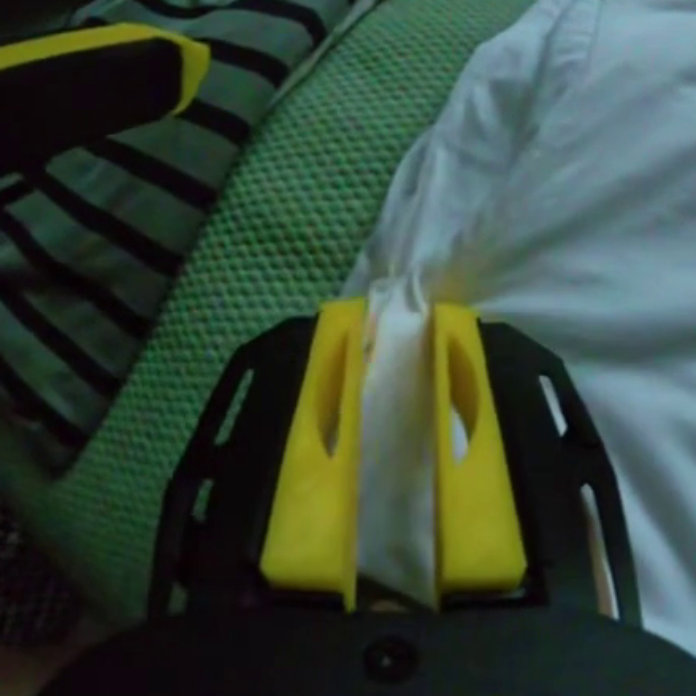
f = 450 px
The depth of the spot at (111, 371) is 202 millimeters.
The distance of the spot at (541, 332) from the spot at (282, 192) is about 126 millimeters.
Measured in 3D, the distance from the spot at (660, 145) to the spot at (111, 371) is 262 millimeters.
